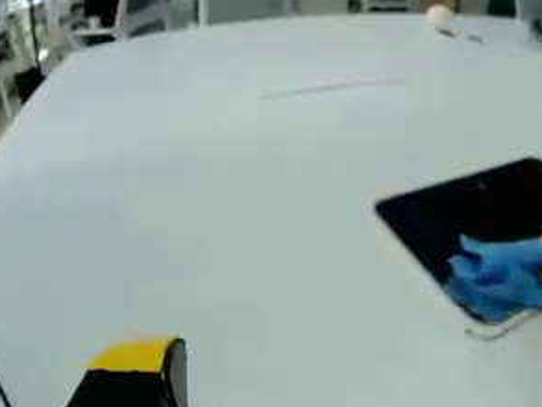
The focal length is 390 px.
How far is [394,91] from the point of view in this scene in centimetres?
56.8

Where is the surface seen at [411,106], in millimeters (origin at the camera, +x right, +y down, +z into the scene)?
(195, -138, 516)

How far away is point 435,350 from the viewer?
0.729 ft

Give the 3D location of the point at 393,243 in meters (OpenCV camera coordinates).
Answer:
(0.097, 0.033, 0.306)

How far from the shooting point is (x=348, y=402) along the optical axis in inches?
8.12

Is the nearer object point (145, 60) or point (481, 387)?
point (481, 387)

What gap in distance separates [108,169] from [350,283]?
31.7 centimetres

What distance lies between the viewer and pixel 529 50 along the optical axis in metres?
0.80

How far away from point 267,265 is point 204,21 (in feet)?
5.46

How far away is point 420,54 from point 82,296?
0.75 meters

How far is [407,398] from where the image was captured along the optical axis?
0.20 m

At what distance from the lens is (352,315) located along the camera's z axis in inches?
10.10

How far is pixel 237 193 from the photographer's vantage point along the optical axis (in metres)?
0.38

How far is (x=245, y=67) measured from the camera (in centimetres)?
69.5

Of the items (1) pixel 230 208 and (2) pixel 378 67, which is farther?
(2) pixel 378 67

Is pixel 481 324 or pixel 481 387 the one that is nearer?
pixel 481 387

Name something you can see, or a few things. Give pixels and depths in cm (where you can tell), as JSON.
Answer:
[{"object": "large white round table", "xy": [228, 198], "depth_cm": 37.7}, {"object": "dark mirror", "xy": [478, 217]}, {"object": "cleaning cloth", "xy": [528, 272], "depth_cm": 22.5}]

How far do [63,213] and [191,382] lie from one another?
246 mm
